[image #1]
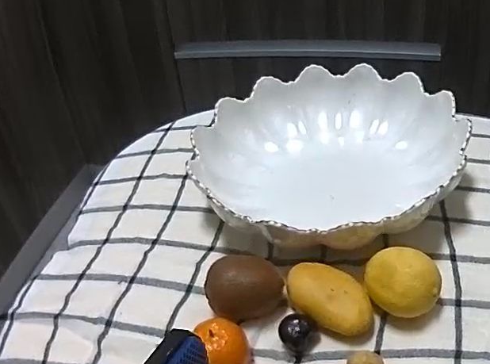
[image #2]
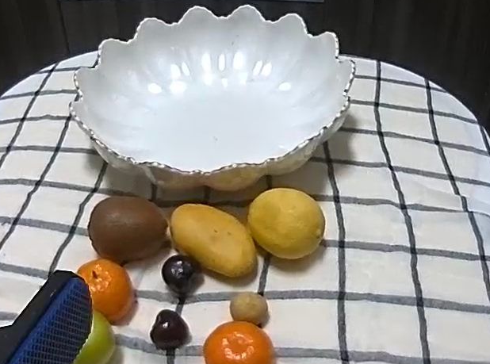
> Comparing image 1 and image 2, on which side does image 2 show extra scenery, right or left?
right
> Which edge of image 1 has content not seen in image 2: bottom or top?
top
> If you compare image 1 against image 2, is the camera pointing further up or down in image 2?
down
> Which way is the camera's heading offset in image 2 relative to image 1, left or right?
right
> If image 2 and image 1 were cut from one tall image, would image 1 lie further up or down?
up
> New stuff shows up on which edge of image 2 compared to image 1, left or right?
right
